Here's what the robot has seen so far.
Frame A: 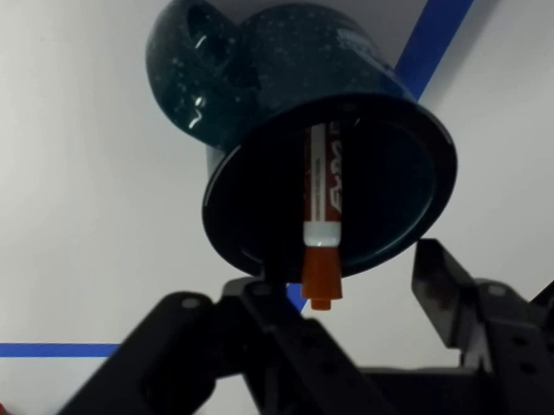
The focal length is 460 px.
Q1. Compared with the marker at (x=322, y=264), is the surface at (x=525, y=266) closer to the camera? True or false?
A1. false

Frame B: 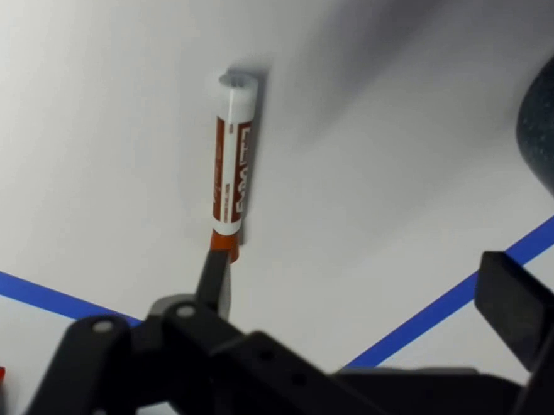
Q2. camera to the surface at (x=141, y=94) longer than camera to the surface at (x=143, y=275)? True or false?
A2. false

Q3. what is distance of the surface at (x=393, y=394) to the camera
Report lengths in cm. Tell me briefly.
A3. About 9.0 centimetres from the camera.

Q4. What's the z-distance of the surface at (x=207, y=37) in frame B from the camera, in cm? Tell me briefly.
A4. I'd say 21.1 centimetres.

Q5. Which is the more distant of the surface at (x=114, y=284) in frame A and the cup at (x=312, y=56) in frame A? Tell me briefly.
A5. The surface at (x=114, y=284) in frame A lies farther out.

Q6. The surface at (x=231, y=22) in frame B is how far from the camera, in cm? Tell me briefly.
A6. Approximately 20.7 centimetres.

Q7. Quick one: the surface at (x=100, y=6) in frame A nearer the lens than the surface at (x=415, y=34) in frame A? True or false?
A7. true

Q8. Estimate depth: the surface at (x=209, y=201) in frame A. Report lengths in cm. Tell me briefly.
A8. I'd say 17.2 centimetres.

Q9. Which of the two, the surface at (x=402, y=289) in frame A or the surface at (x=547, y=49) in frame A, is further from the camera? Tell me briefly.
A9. Farther: the surface at (x=402, y=289) in frame A

